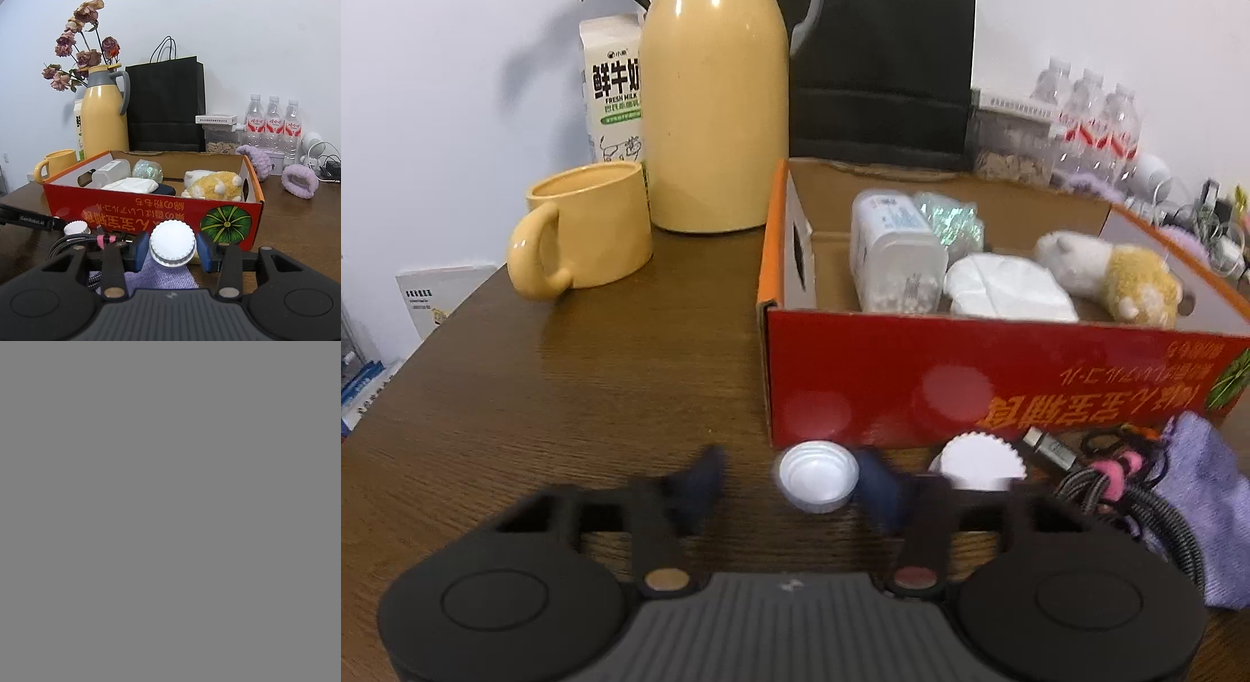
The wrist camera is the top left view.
Of the box at (146, 215) and the plush toy at (212, 186), the one farther from the camera is the plush toy.
A straight line from the black bag at (167, 105) to the small cap at (77, 228) would be 44.4 cm long.
When the black bag at (167, 105) and the larger white ridged lid at (172, 245) are compared by distance to the camera, the closer is the larger white ridged lid.
The camera depth at the purple cloth at (162, 275) is 17.1 cm.
